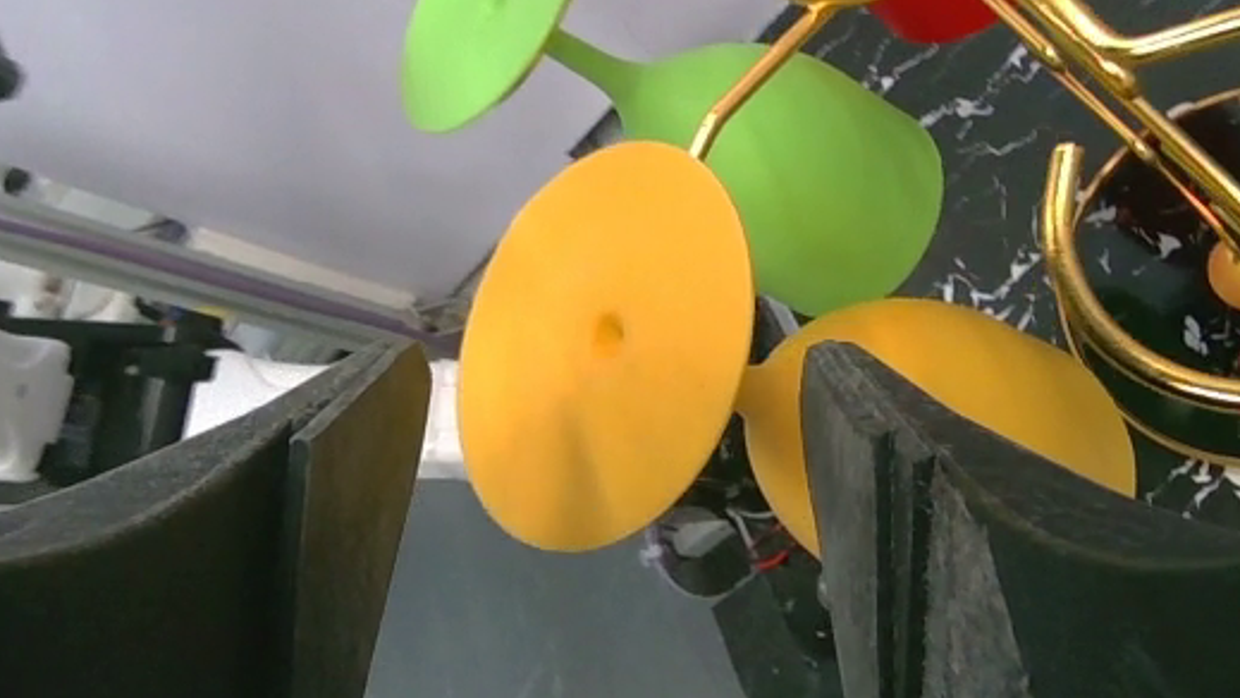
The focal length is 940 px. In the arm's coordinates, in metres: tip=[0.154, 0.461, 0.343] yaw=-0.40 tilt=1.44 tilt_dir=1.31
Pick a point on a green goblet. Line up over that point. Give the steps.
Green goblet: pixel (827, 170)
Going straight down, the gripper lands at: (1213, 586)
Offset right in the image ≈ -0.024 m
Offset up in the image ≈ 0.102 m
Image right, in the arm's axes = (cos(yaw), sin(yaw)) = (cos(-0.40), sin(-0.40)) = (0.921, -0.389)
Image up, in the arm's axes = (-sin(yaw), cos(yaw)) = (0.389, 0.921)
Move = offset right × image right + offset up × image up = -0.024 × (0.921, -0.389) + 0.102 × (0.389, 0.921) = (0.018, 0.103) m
Target = tip + move = (0.154, 0.461) + (0.018, 0.103) = (0.172, 0.564) m
Distance to move = √(0.018² + 0.103²) = 0.105 m
Lined up already (within 0.02 m)? 0.105 ≥ 0.02, so no
